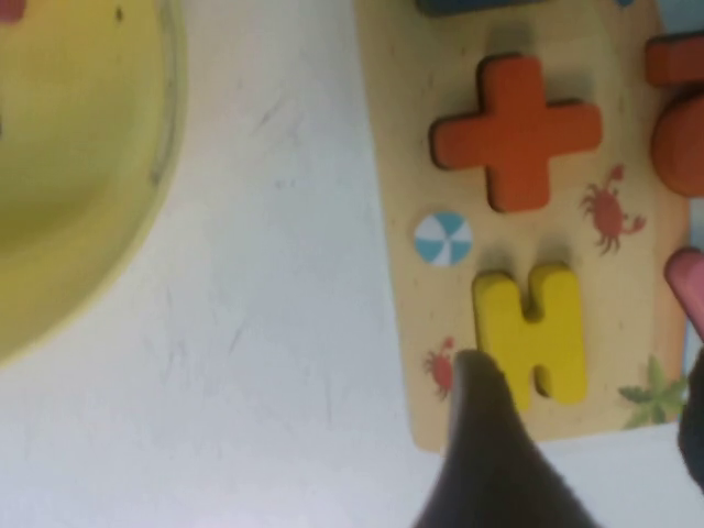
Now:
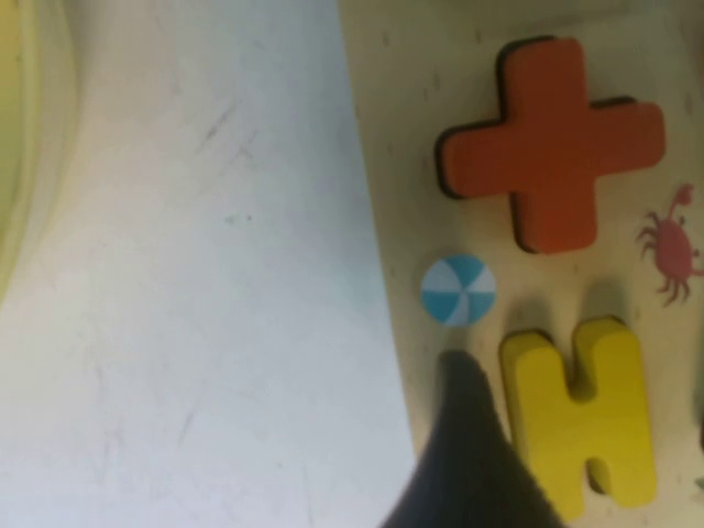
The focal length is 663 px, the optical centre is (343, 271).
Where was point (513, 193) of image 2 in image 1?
[487, 166]
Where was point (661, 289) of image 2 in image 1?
[598, 243]
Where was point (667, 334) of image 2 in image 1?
[599, 277]
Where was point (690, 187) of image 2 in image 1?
[622, 167]
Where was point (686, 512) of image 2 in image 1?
[613, 413]
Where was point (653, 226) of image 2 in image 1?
[593, 195]
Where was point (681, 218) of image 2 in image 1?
[615, 190]
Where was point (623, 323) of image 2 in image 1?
[568, 267]
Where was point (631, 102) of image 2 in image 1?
[578, 103]
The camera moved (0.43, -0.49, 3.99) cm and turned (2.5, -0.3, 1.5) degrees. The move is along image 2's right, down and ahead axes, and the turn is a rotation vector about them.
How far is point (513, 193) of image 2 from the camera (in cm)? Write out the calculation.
Same point in image 1: (487, 166)
Lens distortion: small
Corrected for the turn = (487, 166) rotated by (-2.5, 0.3, -1.5) degrees = (487, 192)
Shift in x = 487 − 513 = -26 px
Pixels from centre = 487 − 343 = 144 px
Depth = (focal length × move right − pixels from centre × move ahead) ÷ shift = (663 × 0.43 − 144 × 3.99) ÷ (-26) = (285.09 − 574.56) ÷ (-26) = -289.47 ÷ (-26) = 11.1 cm
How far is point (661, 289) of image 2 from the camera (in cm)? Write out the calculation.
Same point in image 1: (598, 243)
Lens distortion: small
Corrected for the turn = (598, 243) rotated by (-2.5, 0.3, -1.5) degrees = (601, 265)
Shift in x = 601 − 661 = -60 px
Pixels from centre = 601 − 343 = 258 px
Depth = (focal length × move right − pixels from centre × move ahead) ÷ shift = (663 × 0.43 − 258 × 3.99) ÷ (-60) = (285.09 − 1029.42) ÷ (-60) = -744.33 ÷ (-60) = 12.4 cm
